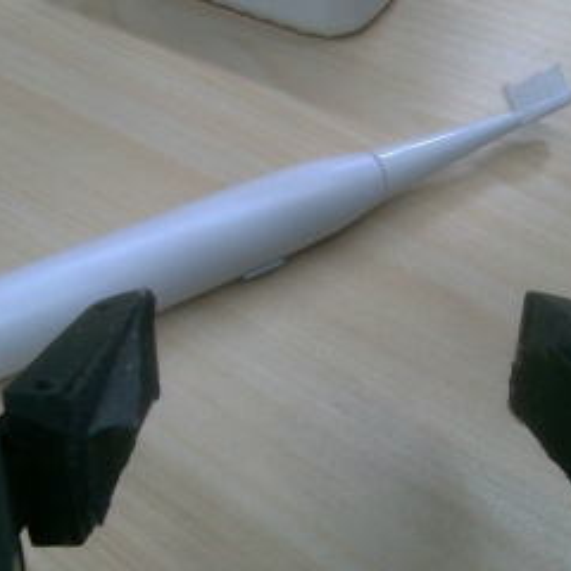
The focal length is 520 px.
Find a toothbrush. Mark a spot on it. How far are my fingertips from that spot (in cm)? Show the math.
Where the fingertips would meet: at (328, 315), depth ≈ 11.2 cm
Toothbrush: at (139, 255), depth ≈ 13.8 cm
Forward = object depth - fingertip depth = 13.8 - 11.2 = 2.6 cm
Right of the fingertips ≈ -4.8 cm
Down from the fingertips ≈ -1.4 cm
Distance = √(forward² + right² + down²) = √(2.6² + (-4.8)² + (-1.4)²) = 5.6 cm
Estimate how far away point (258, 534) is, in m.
0.120
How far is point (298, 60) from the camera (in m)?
0.213
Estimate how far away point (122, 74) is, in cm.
21.0
